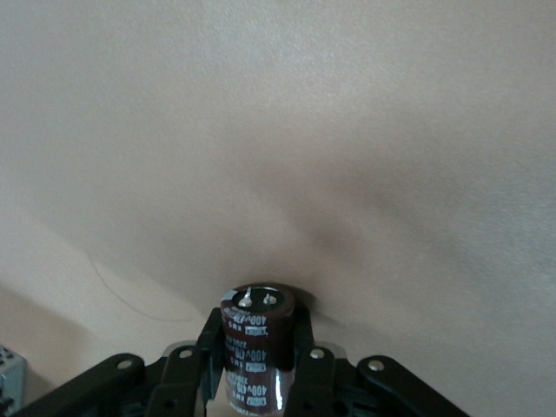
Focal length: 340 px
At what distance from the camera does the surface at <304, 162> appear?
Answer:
14 centimetres
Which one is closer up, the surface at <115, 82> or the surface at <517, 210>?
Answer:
the surface at <517, 210>
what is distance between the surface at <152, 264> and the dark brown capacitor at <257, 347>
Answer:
7 centimetres
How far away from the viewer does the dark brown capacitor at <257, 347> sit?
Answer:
13 centimetres
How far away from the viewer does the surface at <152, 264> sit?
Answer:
17 centimetres
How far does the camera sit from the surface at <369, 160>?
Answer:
13 centimetres
